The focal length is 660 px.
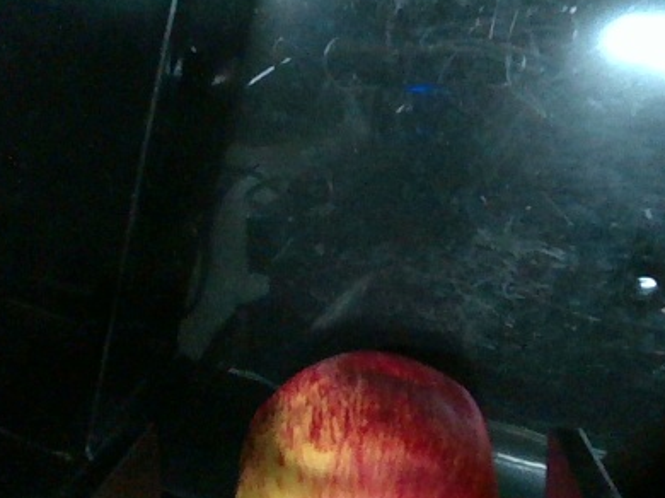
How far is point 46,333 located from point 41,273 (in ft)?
0.06

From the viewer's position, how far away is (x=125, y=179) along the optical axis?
19.2 cm

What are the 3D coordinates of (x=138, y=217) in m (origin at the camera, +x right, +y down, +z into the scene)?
(-0.057, -0.010, 0.202)

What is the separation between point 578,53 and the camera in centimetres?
16.9

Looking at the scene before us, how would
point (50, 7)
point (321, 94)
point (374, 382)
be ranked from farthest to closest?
point (321, 94), point (374, 382), point (50, 7)

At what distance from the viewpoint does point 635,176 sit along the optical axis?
175mm

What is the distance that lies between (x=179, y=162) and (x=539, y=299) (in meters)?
0.11

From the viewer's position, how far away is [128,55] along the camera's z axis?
0.17 m

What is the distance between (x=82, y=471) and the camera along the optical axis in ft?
0.45

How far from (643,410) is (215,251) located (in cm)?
13.7

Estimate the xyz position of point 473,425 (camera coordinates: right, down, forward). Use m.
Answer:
(0.034, 0.043, 0.160)

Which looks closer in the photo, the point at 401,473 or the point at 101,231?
the point at 401,473

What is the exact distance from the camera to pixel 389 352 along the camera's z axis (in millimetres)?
201

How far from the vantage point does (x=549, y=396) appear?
19.7 centimetres

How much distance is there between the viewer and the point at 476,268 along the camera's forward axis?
7.47 inches

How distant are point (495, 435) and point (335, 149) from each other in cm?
10.1

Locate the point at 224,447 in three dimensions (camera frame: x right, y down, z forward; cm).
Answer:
(-3.4, 6.4, 22.0)

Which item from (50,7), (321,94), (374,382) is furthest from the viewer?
(321,94)

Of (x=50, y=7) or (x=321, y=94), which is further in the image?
(x=321, y=94)

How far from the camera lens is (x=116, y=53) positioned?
0.17 meters

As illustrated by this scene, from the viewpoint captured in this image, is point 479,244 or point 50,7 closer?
point 50,7

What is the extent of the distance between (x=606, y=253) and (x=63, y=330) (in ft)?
0.50

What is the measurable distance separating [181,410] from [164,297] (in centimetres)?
3.8
